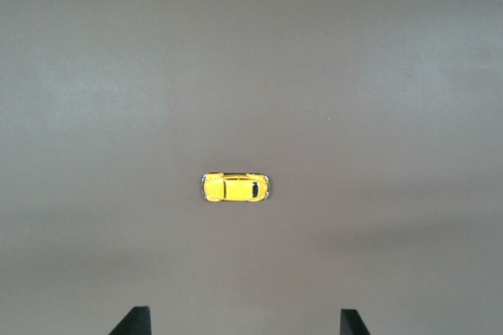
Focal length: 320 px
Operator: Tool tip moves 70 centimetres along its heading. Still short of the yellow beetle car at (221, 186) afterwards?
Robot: no
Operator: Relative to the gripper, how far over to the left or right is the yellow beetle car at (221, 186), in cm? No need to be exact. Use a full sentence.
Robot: The lateral move that lines the hand up with the yellow beetle car at (221, 186) is 6 centimetres to the left.
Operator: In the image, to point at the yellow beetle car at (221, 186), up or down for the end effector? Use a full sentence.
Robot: For the fingers to point right at the yellow beetle car at (221, 186), the wrist-cam view says move up.
